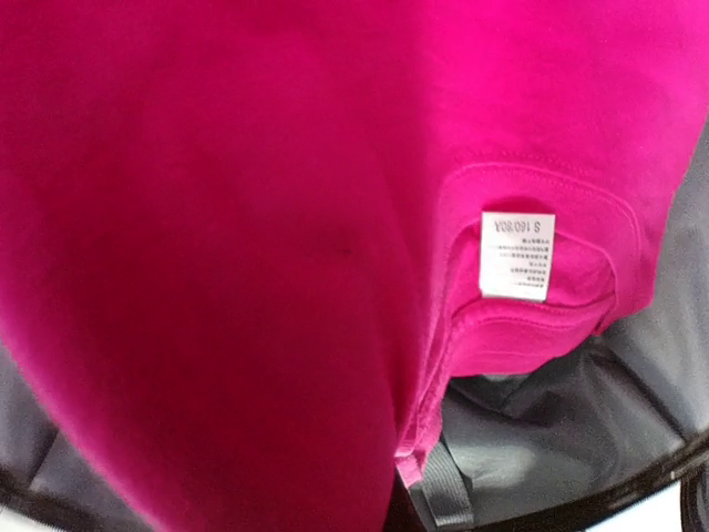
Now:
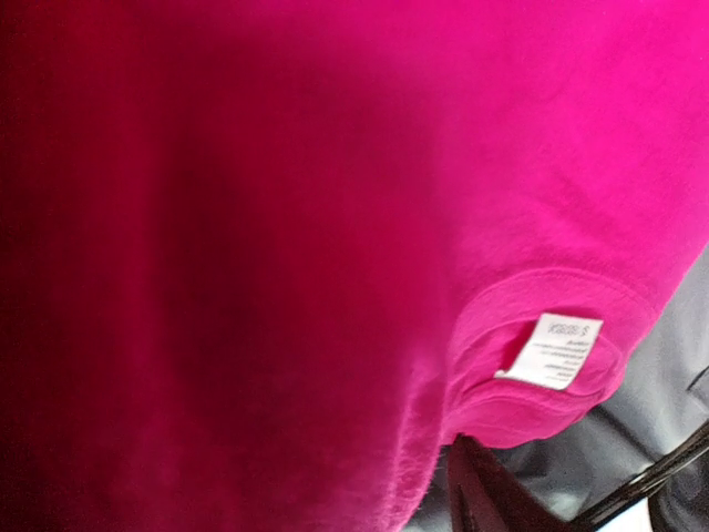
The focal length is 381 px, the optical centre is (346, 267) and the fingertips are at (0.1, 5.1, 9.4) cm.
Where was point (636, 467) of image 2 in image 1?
[664, 446]
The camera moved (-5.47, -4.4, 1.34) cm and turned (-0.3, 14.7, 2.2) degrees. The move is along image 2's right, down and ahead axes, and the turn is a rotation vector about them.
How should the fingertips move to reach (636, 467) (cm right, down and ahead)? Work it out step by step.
Match in image 1: (664, 446)
Lens distortion: too large to triangulate
Depth by eye ~ 19.8 cm
Right of the camera ~ 21.5 cm
Down from the camera ~ 14.8 cm
Offset = (right, down, depth) - fingertips = (21.5, 14.8, 19.8) - (0.1, 5.1, 9.4) = (21.4, 9.7, 10.4) cm
Between the fingers? no
